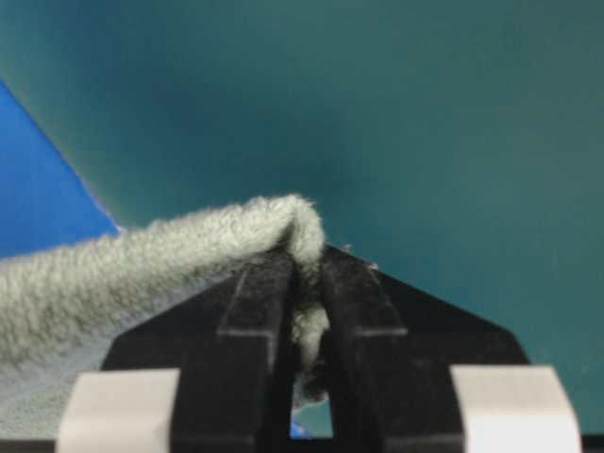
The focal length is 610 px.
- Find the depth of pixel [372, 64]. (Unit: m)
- 0.287 meters
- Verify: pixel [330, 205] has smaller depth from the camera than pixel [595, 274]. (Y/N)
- N
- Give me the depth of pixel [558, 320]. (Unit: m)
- 0.317 meters
